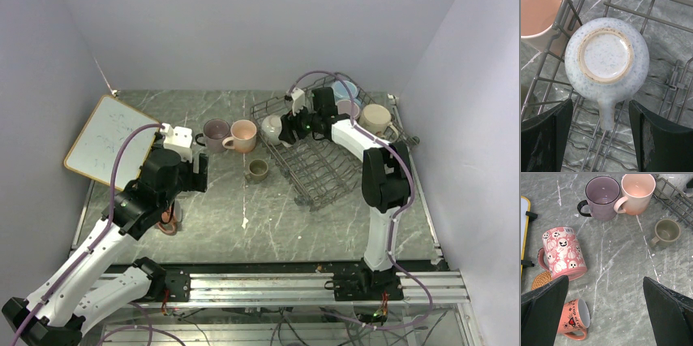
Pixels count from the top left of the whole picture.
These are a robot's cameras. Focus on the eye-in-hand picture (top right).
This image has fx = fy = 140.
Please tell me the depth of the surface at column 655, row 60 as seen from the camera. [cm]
About 22.6 centimetres.

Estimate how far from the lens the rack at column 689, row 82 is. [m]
About 0.220 metres.

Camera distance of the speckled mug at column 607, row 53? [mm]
About 132 millimetres.

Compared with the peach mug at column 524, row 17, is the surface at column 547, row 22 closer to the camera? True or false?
False.

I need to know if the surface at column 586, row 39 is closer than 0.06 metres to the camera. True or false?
False.

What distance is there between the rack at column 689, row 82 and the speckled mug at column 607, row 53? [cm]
About 15.8 centimetres.

